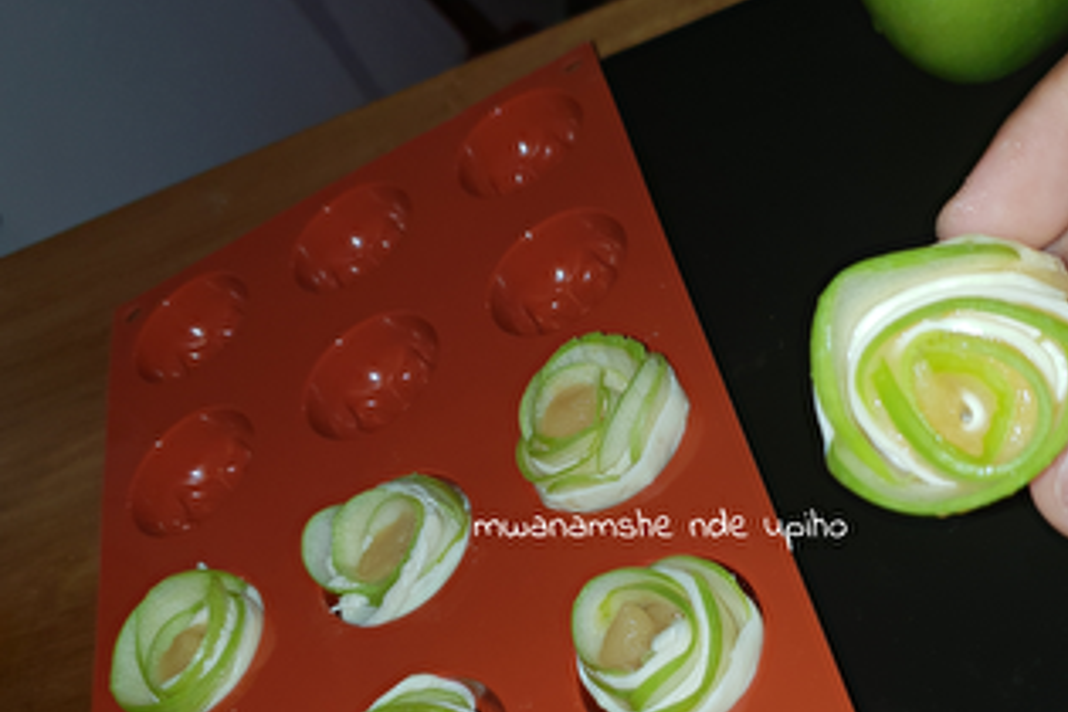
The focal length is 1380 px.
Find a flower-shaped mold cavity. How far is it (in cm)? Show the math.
Position in the image: (557, 272)
Edge pixels: (500, 323), (622, 225)
Size in pixels = sqrt((622 - 500)^2 + (323 - 225)^2) = 156 px
Actual size: about 4.3 cm
Distance from the camera = focal length * actual size / size in pixels = 1380 * 4.3 / 156 = 38.0 cm
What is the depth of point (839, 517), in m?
0.31
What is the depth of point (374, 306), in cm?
38.6
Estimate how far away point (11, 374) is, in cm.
46.6
